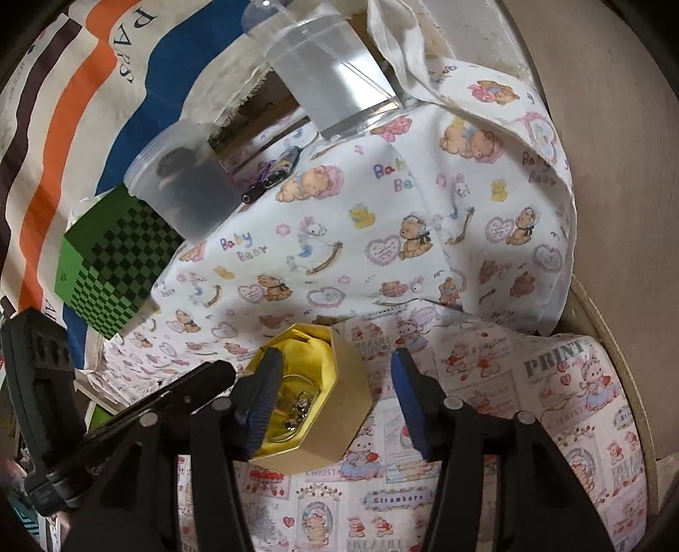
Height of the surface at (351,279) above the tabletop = 5.1cm
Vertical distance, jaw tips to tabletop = 7.6cm
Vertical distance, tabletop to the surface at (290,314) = 2.6cm
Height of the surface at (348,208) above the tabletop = 11.0cm
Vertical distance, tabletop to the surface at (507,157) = 10.9cm
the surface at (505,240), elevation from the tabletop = 3.8cm
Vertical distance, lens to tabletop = 17.8cm
